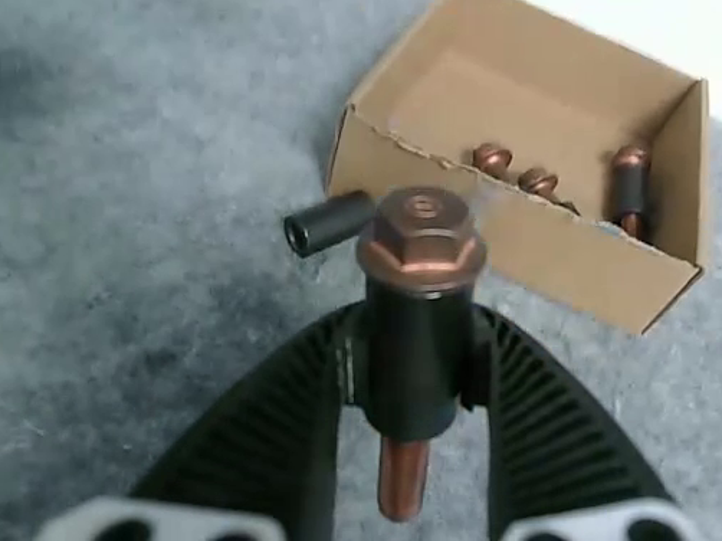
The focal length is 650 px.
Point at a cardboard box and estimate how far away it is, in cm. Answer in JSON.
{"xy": [486, 66], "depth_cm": 38.9}
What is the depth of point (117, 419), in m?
0.195
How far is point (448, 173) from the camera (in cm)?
25.0
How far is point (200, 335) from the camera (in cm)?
22.1
